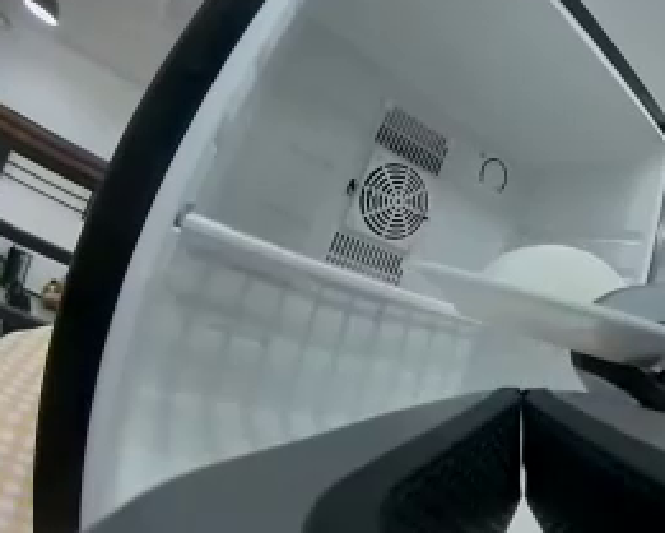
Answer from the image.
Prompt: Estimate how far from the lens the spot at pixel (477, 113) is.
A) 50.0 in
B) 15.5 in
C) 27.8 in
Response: B

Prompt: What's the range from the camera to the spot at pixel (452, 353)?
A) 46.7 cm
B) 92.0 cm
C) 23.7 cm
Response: A

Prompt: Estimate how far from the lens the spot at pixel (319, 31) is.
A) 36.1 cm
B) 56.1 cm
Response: A

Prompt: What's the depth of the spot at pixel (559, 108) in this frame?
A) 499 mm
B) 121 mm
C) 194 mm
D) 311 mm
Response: D

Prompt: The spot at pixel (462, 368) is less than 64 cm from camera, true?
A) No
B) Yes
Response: B

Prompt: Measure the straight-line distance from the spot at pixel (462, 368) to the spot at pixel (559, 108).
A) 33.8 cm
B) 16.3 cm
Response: A

